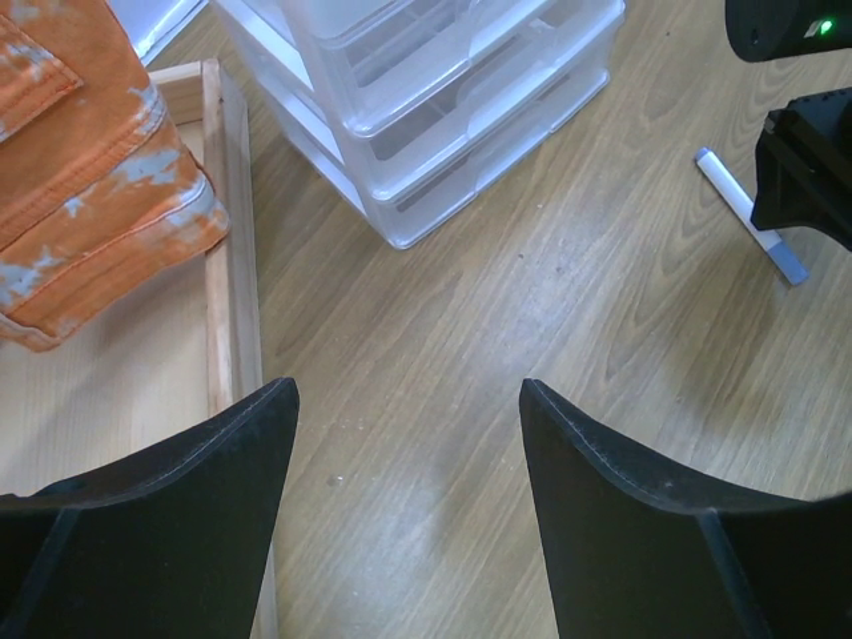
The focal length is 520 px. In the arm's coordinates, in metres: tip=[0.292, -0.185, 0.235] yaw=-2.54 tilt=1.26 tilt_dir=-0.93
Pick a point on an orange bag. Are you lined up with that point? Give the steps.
Orange bag: at (108, 203)
Spot straight below the gripper: (460, 474)
Error right in the picture ≈ -0.193 m
Error up in the picture ≈ 0.142 m
Picture right, in the arm's axes = (cos(yaw), sin(yaw)) = (cos(-2.54), sin(-2.54)) = (-0.824, -0.566)
Picture up, in the arm's axes = (-sin(yaw), cos(yaw)) = (0.566, -0.824)
Move = error right × picture right + error up × picture up = -0.193 × (-0.824, -0.566) + 0.142 × (0.566, -0.824) = (0.239, -0.008) m
New position = tip + move = (0.292, -0.185) + (0.239, -0.008) = (0.531, -0.193) m
Length of the move = √(0.239² + (-0.008)²) = 0.239 m
Lined up (within 0.02 m)? 0.239 ≥ 0.02, so no
